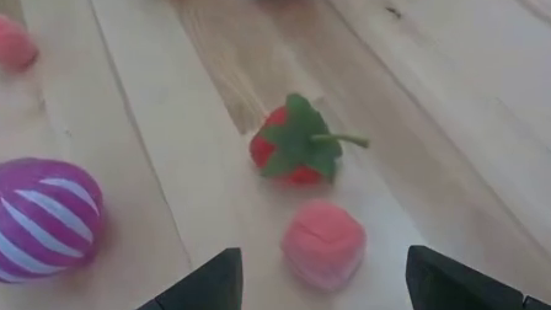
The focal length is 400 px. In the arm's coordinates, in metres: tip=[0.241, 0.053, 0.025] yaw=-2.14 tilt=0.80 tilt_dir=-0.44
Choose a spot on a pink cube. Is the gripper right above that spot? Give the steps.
Pink cube: pixel (324, 244)
Where the gripper would land: (332, 288)
Gap right in the image ≈ -0.002 m
Gap up in the image ≈ 0.013 m
Image right, in the arm's axes = (cos(yaw), sin(yaw)) = (cos(-2.14), sin(-2.14)) = (-0.539, -0.842)
Image up, in the arm's axes = (-sin(yaw), cos(yaw)) = (0.842, -0.539)
Move = gap right × image right + gap up × image up = -0.002 × (-0.539, -0.842) + 0.013 × (0.842, -0.539) = (0.012, -0.005) m
Target = tip + move = (0.241, 0.053) + (0.012, -0.005) = (0.253, 0.048) m
Length of the move = √(0.012² + (-0.005)²) = 0.013 m
Lined up (within 0.02 m)? 0.013 < 0.02, so yes
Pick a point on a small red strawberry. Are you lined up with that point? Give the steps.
Small red strawberry: pixel (293, 148)
Where the gripper would land: (332, 288)
Gap right in the image ≈ -0.012 m
Gap up in the image ≈ 0.050 m
Image right, in the arm's axes = (cos(yaw), sin(yaw)) = (cos(-2.14), sin(-2.14)) = (-0.539, -0.842)
Image up, in the arm's axes = (-sin(yaw), cos(yaw)) = (0.842, -0.539)
Move = gap right × image right + gap up × image up = -0.012 × (-0.539, -0.842) + 0.050 × (0.842, -0.539) = (0.049, -0.017) m
Target = tip + move = (0.241, 0.053) + (0.049, -0.017) = (0.290, 0.036) m
Length of the move = √(0.049² + (-0.017)²) = 0.052 m
Lined up (within 0.02 m)? 0.052 ≥ 0.02, so no
